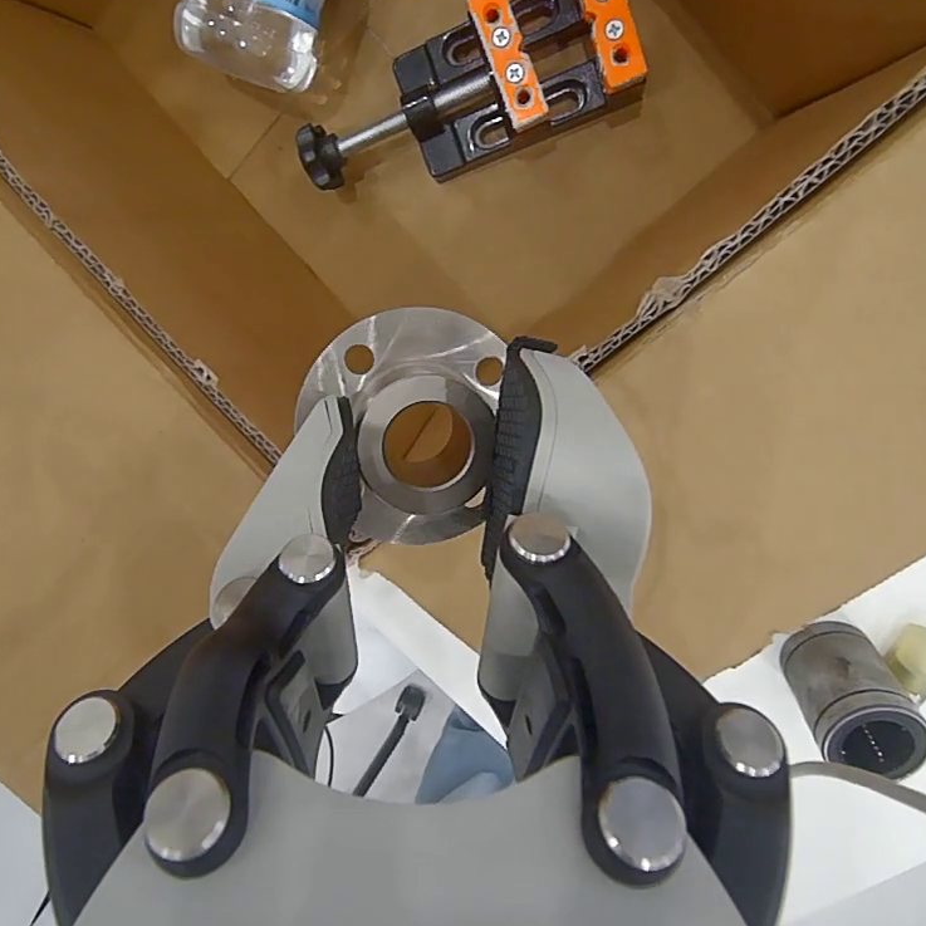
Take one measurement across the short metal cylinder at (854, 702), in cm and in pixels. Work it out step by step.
True span ≈ 5.0 cm
Edge pixels: (809, 727), (896, 679)
Apparent span = √((896 − 809)² + (727 − 679)²) = 99 px
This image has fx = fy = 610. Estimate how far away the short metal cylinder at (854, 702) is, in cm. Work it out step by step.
Distance = focal length × true span / apparent span = 610 × 5.0 / 99 = 30.8 cm
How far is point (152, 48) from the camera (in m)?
0.330
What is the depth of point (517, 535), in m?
0.087
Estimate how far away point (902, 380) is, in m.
0.161
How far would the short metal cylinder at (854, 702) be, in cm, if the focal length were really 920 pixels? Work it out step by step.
Distance = focal length × true span / apparent span = 920 × 5.0 / 99 = 46.5 cm
